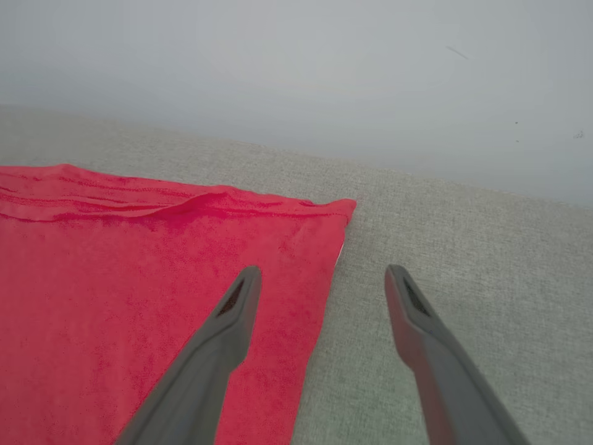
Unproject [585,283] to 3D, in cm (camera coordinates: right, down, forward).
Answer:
(21.8, 4.6, 21.4)

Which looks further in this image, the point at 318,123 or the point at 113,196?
the point at 318,123

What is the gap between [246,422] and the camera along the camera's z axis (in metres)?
0.18

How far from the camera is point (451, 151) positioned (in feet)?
1.21

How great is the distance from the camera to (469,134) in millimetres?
342

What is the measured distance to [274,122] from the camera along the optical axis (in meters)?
0.41

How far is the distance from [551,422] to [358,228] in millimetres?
172

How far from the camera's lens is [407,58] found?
11.46 inches

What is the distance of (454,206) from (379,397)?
0.16 metres

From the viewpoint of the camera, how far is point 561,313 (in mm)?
202

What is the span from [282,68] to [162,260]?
0.24 metres

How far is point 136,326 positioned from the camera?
215 mm

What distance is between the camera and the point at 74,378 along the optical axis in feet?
0.66

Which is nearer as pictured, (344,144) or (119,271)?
(119,271)

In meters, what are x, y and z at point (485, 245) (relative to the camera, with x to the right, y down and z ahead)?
(0.149, 0.018, 0.234)

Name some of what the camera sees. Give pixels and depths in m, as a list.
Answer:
- hem (107, 191): 0.285 m

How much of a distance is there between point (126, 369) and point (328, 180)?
199mm

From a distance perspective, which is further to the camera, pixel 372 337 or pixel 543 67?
pixel 543 67
